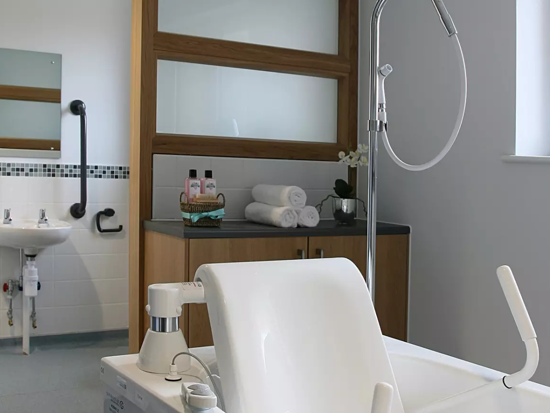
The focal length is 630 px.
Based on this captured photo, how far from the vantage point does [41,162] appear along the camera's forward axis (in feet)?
13.0

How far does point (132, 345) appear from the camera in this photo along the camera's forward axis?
2.82 metres

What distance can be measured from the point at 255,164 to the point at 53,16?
6.31 feet

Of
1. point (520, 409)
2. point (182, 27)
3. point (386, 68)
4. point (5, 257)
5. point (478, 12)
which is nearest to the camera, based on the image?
point (520, 409)

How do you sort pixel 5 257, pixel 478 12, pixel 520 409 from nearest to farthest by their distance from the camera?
pixel 520 409
pixel 478 12
pixel 5 257

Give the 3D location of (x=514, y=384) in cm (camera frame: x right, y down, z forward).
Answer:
(49, 36, 127)

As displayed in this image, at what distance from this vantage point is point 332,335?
4.60ft

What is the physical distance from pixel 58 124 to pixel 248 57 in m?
1.63

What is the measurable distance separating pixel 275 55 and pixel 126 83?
5.18 ft

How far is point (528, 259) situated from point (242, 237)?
106 centimetres

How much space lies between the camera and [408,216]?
2.80 meters

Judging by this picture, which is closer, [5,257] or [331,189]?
[331,189]

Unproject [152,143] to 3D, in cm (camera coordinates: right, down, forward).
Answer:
(-54, -28, 275)

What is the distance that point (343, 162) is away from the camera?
3.14 meters

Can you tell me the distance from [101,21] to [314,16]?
5.58 ft

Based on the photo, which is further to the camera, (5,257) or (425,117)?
(5,257)

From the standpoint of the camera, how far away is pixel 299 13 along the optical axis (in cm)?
307

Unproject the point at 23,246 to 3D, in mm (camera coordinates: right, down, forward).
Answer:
(-1458, 234, 3656)

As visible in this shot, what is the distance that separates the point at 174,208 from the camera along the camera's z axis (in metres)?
2.82

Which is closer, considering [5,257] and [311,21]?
[311,21]

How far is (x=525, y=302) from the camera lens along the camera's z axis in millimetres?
2167

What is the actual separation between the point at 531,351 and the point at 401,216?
166 cm

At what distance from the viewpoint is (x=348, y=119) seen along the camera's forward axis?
3.15 metres
